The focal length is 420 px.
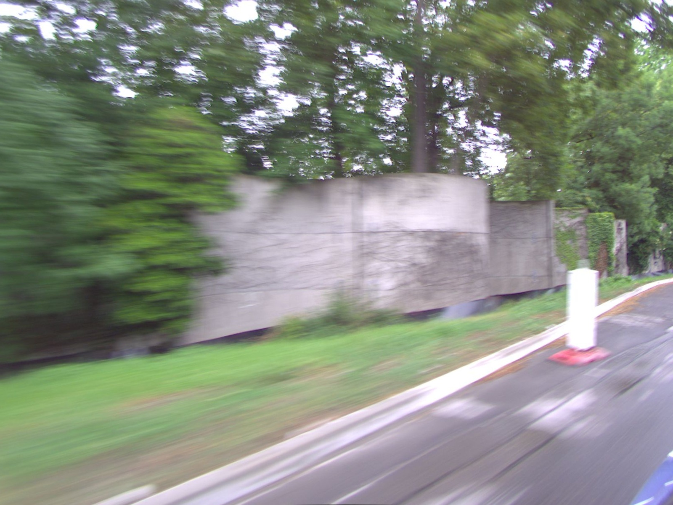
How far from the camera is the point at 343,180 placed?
1171 cm

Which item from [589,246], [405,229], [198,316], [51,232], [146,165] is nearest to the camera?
[51,232]

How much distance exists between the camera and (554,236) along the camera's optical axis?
16.6 m

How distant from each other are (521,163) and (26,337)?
23414 millimetres

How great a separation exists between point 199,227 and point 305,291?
11.3ft

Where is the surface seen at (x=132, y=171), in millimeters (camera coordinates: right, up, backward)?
(-4141, 1593, -8587)

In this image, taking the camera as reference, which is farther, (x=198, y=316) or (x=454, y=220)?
(x=454, y=220)

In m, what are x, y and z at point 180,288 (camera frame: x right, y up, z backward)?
(-2.82, -0.63, -7.66)

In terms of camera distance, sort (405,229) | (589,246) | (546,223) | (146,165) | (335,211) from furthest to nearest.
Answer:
(589,246) > (546,223) > (335,211) > (405,229) > (146,165)

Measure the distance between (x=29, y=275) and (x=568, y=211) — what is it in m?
21.0

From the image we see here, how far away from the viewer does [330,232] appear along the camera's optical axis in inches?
464

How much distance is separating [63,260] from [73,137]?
8.00 feet

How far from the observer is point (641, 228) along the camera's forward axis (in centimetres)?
2704

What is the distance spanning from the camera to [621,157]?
101 ft

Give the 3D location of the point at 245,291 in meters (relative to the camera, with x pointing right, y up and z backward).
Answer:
(-2.39, -0.98, -11.11)

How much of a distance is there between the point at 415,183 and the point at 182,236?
20.1ft

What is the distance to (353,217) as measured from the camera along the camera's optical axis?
38.1 feet

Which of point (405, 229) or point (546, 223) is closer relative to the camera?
point (405, 229)

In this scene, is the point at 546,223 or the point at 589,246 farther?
the point at 589,246

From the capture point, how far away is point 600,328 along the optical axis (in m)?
8.09

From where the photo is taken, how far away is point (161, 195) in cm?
825

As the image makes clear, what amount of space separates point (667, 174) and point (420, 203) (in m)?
33.0

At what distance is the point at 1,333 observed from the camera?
24.8ft
